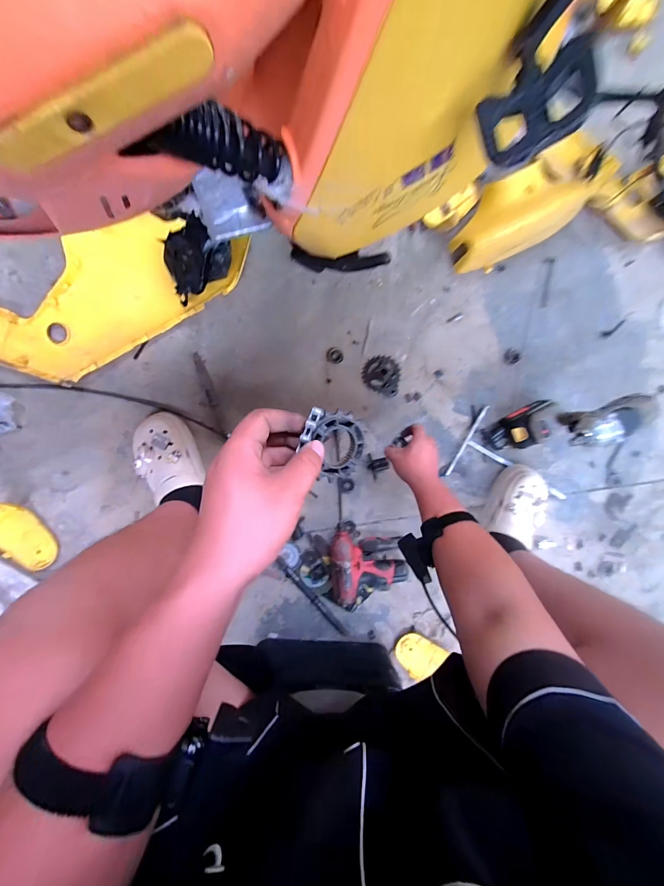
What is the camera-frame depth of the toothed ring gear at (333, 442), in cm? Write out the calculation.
Opposite edges: (338, 411), (339, 478)
Physical size parallel to the image plane ~ 5.8 cm
Size in the image = sqrt((339 - 338)**2 + (478 - 411)**2) = 67 px
Focal length ~ 340 px
Depth = focal length * physical size / size in the image = 340 * 5.8 / 67 = 29.4 cm
